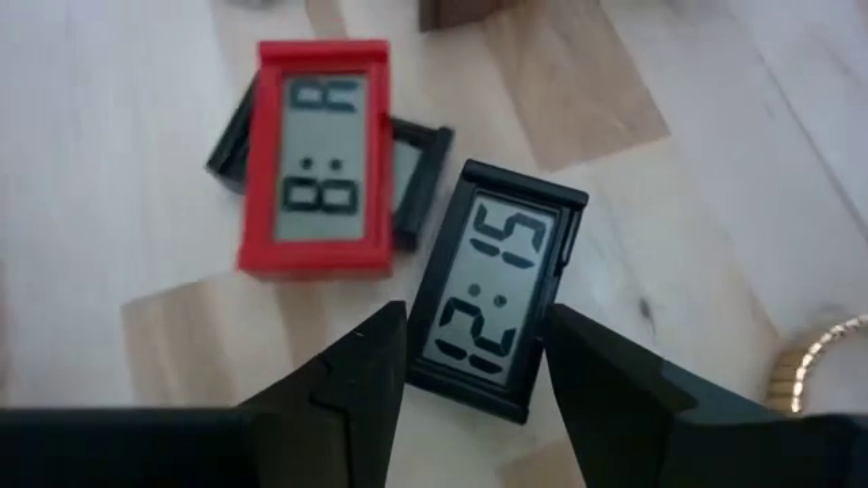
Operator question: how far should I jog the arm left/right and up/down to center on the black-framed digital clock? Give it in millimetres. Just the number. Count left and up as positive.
[-5, +4]
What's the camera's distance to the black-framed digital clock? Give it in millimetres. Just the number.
115
